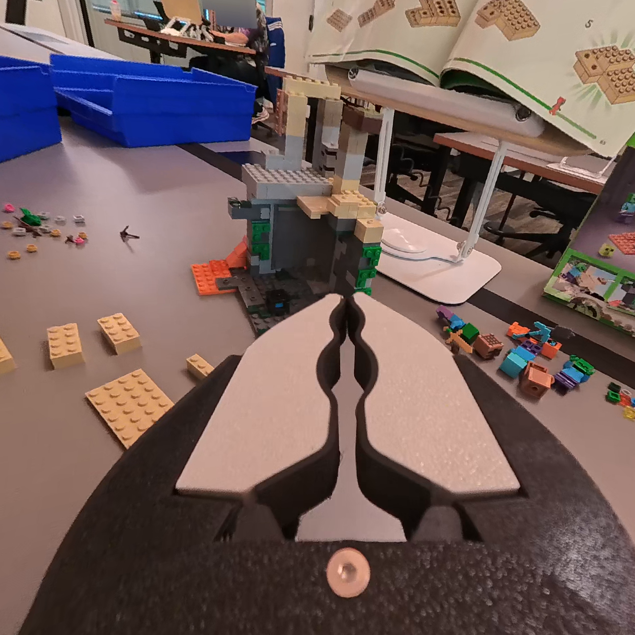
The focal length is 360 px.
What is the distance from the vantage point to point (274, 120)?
4.42 metres

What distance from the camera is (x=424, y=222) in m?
0.54

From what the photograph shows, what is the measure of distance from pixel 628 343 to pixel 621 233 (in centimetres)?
11.1

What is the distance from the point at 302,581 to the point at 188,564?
0.02 meters

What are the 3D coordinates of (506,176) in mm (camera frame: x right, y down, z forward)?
(846, -625, 1529)

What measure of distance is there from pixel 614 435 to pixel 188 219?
1.525 ft

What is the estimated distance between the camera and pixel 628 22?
239mm

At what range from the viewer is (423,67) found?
328 mm

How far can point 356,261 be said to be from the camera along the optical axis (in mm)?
286

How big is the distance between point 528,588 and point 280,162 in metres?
0.32

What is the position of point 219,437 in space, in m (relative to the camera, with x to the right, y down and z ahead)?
(-0.020, 0.025, 0.075)

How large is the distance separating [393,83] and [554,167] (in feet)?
4.29

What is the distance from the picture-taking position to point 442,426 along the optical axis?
0.07 meters

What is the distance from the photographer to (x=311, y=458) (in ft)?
0.23

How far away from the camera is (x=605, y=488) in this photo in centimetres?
20.5

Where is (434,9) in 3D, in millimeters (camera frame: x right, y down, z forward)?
(108, -280, 320)

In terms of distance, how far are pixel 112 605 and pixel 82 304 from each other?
293mm

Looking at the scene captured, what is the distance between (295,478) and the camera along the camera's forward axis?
0.220 feet
